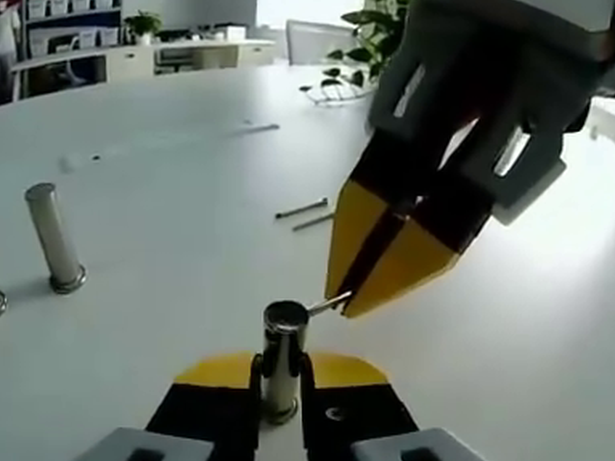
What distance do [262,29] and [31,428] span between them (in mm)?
4483

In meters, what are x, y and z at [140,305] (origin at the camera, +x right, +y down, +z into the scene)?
(-0.092, 0.044, 0.171)

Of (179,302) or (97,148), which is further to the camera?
(97,148)

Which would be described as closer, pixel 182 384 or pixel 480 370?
pixel 182 384

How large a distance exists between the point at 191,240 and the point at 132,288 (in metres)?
0.060

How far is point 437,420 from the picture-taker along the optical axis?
13.4 cm

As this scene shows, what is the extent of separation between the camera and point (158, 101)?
1.838 ft

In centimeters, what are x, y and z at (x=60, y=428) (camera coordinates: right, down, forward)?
(-10.3, 9.0, 10.0)

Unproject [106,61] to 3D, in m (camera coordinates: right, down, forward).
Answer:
(-1.581, -1.333, 2.123)

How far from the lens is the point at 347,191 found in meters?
0.123

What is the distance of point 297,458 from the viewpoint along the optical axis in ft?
0.380

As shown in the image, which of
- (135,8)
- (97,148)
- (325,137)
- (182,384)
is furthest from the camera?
(135,8)

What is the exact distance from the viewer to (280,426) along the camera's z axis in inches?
5.03

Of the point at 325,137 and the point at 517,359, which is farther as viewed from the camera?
the point at 325,137

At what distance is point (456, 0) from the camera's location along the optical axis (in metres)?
0.093

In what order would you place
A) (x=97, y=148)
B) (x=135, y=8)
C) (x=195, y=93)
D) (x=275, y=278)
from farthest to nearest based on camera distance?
(x=135, y=8) → (x=195, y=93) → (x=97, y=148) → (x=275, y=278)

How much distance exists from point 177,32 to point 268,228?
3732 millimetres

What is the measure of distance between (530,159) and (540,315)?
0.526 ft

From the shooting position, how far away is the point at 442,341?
176mm

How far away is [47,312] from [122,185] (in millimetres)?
162

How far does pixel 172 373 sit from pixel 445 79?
16.8 centimetres

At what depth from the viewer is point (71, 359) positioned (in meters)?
0.131

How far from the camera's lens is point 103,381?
0.127 metres
